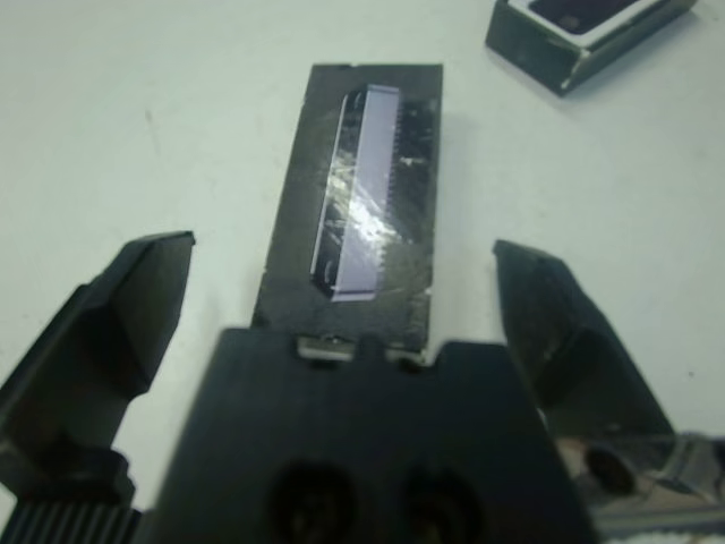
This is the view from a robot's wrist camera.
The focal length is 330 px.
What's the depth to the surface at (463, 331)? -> 11.8cm.
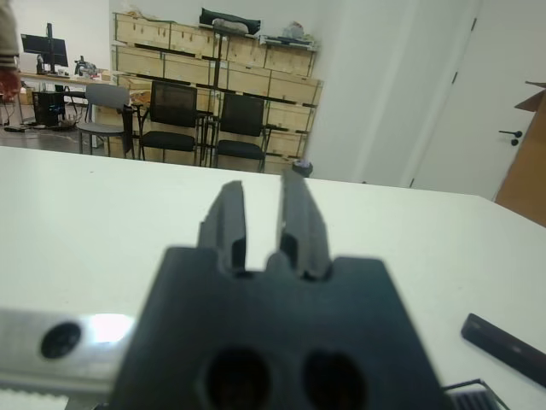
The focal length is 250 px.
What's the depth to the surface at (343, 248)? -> 37.4cm.
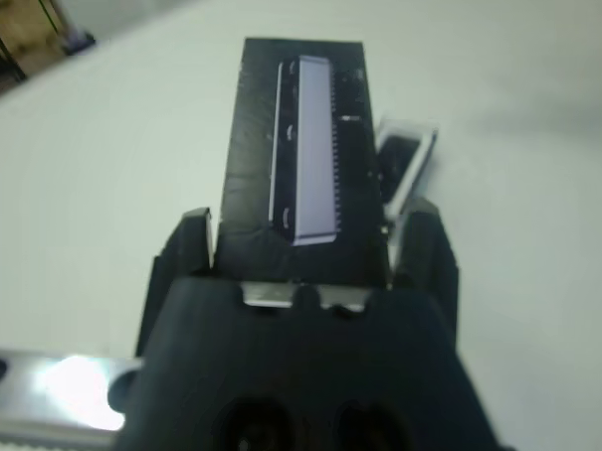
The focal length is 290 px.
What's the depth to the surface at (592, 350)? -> 16.2cm.
